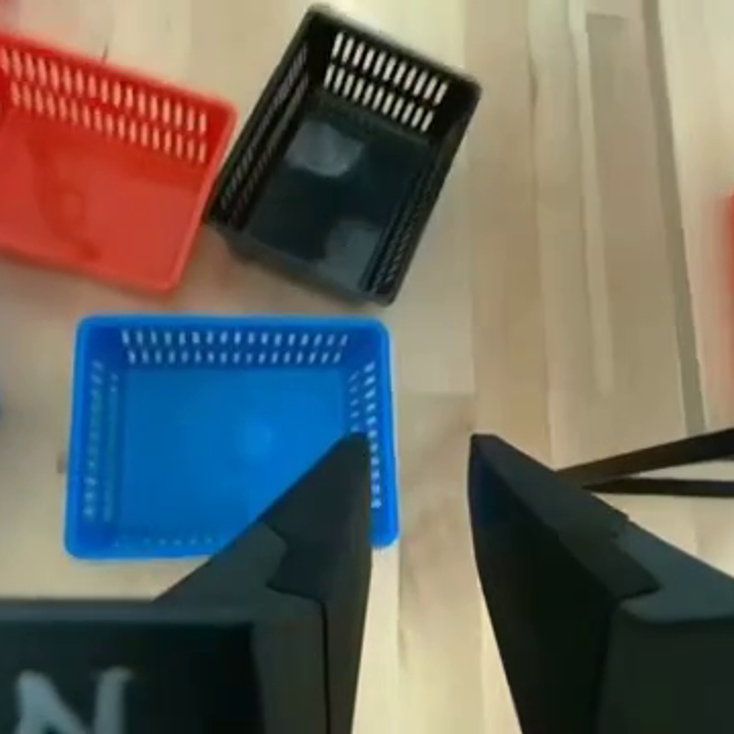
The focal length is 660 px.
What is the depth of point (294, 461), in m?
0.38
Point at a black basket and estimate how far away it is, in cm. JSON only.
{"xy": [353, 131], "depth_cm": 44.1}
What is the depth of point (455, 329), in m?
0.42
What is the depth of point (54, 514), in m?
0.35
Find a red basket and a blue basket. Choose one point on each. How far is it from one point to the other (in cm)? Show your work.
Red basket: at (54, 155), depth ≈ 39.9 cm
Blue basket: at (221, 398), depth ≈ 37.8 cm
Gap across the image ≈ 18.0 cm
Depth gap = 39.9 - 37.8 = 2.1 cm
Total distance = √(gap across the image² + depth gap²) = √(18.0² + 2.1²) = 18.1 cm
